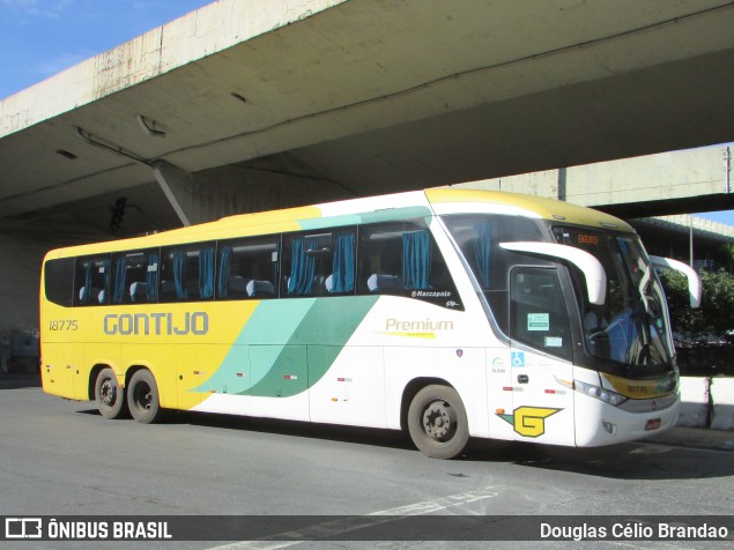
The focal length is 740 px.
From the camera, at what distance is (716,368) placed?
24.9m

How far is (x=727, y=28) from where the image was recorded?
480 inches

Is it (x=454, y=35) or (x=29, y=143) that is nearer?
(x=454, y=35)

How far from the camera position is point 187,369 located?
13.0 m

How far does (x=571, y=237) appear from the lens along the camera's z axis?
883 centimetres

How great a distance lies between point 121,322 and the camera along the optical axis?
46.6 feet

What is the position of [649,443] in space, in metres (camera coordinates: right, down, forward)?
(4.32, 2.58, 11.32)

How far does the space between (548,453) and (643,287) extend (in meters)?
2.80

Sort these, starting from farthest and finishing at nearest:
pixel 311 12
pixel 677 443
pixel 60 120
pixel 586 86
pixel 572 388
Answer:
pixel 60 120 → pixel 586 86 → pixel 311 12 → pixel 677 443 → pixel 572 388

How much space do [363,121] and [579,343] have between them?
10707 mm

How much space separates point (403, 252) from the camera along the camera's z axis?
10.1 m

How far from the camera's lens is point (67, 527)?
246 inches

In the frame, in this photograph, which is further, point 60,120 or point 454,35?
point 60,120

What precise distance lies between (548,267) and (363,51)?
303 inches

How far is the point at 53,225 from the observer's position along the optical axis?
1309 inches

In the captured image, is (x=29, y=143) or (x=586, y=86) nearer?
(x=586, y=86)

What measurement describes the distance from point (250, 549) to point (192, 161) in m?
17.2

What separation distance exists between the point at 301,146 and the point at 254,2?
563 centimetres

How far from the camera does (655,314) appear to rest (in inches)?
357

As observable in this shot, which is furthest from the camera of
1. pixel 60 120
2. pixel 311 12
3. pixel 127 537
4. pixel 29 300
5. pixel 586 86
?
pixel 29 300

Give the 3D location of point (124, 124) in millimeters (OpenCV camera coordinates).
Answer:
(-6447, -4006, 19604)

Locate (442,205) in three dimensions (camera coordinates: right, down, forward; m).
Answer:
(0.99, -0.93, 9.77)

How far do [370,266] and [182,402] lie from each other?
16.0 ft
